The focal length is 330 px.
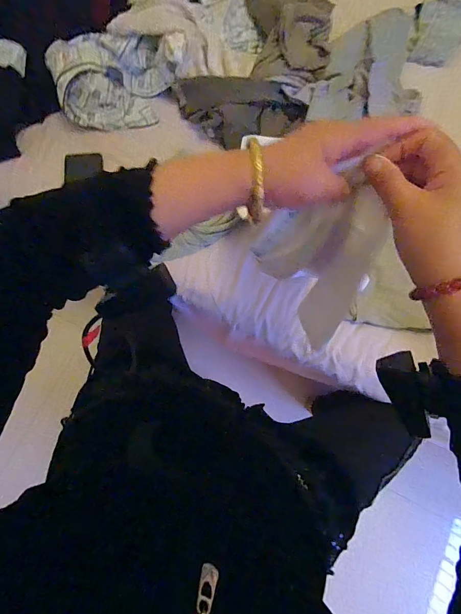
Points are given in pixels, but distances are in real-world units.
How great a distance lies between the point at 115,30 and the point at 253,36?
1.050ft

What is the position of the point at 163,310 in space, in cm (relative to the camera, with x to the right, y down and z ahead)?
(-10.3, 0.6, 50.3)

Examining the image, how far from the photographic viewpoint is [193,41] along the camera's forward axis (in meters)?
0.671

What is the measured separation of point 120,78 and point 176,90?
0.398ft

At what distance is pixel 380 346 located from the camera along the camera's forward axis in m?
0.600

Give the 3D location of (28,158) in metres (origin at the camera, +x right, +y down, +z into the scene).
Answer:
(-0.434, -0.321, 0.704)

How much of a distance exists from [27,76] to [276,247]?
71.1cm

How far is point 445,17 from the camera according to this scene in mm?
806

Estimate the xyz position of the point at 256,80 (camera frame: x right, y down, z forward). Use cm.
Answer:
(5.5, -48.2, 69.6)

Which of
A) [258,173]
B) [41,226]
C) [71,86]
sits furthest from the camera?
[71,86]

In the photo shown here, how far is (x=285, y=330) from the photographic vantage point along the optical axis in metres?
0.622

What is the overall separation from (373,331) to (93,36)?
815mm

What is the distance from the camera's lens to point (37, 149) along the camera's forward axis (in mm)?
700

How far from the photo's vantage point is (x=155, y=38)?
28.19 inches

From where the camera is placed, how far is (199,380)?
55.0cm

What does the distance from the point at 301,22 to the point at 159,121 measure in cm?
39.5

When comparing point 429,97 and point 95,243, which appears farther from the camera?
point 429,97

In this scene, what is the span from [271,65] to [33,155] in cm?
54.8

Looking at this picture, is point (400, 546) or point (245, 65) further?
point (245, 65)

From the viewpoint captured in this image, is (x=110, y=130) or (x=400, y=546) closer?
(x=400, y=546)

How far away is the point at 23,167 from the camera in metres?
0.708

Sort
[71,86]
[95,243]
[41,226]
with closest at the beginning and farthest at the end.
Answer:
[41,226] < [95,243] < [71,86]

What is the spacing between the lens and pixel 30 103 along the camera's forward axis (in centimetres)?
67.9
